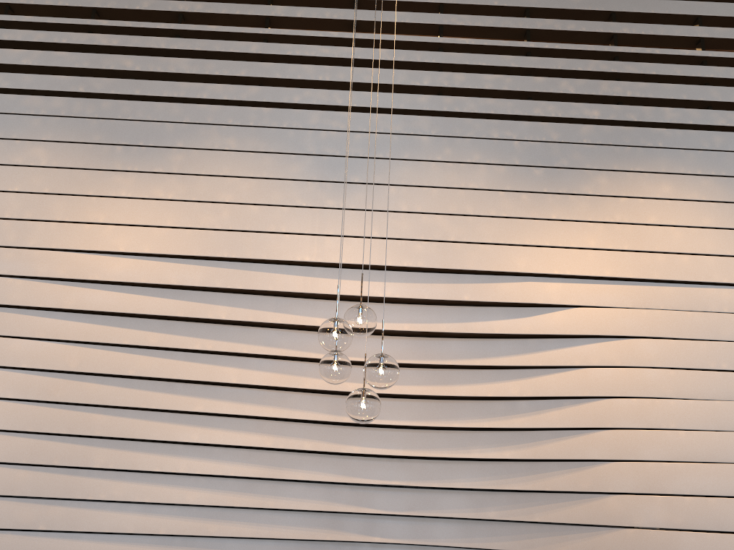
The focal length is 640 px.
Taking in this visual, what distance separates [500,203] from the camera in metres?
4.01

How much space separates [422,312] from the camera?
3.89m

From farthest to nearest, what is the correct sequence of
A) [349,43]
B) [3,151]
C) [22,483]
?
[349,43], [3,151], [22,483]

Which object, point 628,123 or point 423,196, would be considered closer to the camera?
point 423,196

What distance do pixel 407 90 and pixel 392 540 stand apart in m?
2.95

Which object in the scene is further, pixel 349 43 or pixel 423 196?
pixel 349 43

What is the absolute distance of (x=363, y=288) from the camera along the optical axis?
3.85 m

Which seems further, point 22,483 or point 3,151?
point 3,151

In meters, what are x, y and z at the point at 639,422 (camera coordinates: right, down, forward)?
(1.54, 0.83, 3.56)

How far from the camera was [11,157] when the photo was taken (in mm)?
4029

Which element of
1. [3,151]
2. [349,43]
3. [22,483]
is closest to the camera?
[22,483]

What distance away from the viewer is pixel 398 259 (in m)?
3.86

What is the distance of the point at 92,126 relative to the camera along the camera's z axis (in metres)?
4.12

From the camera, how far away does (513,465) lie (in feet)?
12.5

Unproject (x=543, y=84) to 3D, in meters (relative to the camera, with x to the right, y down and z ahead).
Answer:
(1.15, -1.23, 4.33)

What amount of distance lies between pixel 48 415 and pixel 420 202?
8.31 feet

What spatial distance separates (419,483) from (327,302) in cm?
129

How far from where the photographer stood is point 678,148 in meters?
4.20

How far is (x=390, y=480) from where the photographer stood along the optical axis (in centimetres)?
394

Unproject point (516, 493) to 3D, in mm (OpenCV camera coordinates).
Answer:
(917, 1337, 3793)

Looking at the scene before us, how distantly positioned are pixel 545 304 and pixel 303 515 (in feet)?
6.57

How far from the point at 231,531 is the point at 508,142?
2.98 metres

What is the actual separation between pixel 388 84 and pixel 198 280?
178cm
